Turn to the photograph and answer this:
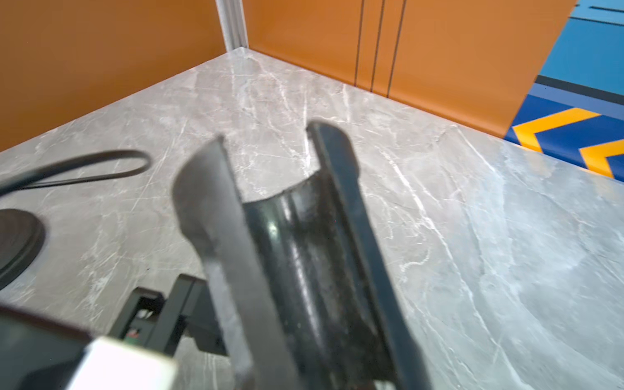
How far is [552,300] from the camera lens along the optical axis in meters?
0.256

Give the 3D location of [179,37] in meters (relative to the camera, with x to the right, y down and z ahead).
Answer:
(-0.286, -0.318, 0.599)

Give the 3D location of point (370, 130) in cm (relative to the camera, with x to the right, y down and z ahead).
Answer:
(9.0, -9.3, 43.4)

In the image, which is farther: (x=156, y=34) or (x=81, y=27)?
(x=156, y=34)

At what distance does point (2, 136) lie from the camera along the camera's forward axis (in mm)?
443

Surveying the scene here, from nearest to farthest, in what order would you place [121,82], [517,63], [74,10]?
[517,63] → [74,10] → [121,82]

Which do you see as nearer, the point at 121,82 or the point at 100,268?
the point at 100,268

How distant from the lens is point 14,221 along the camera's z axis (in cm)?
30.4

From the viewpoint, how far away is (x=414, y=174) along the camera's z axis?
369 millimetres

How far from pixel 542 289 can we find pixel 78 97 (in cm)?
72.9

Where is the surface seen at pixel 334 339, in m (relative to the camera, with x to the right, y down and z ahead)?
(0.005, 0.030, 0.061)

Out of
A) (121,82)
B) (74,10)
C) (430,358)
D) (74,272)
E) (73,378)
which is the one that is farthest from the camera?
(121,82)

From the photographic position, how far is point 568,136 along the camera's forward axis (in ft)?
1.292

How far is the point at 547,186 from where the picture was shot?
1.150 ft

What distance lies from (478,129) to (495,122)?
0.078 ft

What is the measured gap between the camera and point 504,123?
0.435 metres

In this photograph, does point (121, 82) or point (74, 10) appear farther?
point (121, 82)

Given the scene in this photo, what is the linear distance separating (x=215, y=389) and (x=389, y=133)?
1.207 ft

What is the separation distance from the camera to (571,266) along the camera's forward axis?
278 mm

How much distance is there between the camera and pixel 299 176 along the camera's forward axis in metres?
0.368

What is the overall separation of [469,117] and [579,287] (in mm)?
281

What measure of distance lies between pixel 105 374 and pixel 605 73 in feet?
1.674

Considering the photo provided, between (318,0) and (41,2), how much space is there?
17.36 inches
